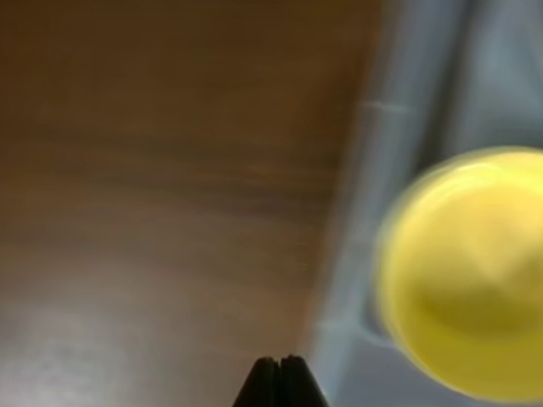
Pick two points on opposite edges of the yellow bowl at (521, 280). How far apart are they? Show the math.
Physical span ≈ 13.4 cm
Edges: (519, 149), (519, 401)
Span in the image = 401 − 149 = 252 px
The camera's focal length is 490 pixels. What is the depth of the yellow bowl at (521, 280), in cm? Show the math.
Distance from the camera = focal length × physical span / span in the image = 490 × 13.4 / 252 = 26.1 cm
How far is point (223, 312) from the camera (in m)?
0.337
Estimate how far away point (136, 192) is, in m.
0.337
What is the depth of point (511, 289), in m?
0.278
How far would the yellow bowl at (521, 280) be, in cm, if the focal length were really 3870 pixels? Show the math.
Distance from the camera = focal length × physical span / span in the image = 3870 × 13.4 / 252 = 205.8 cm
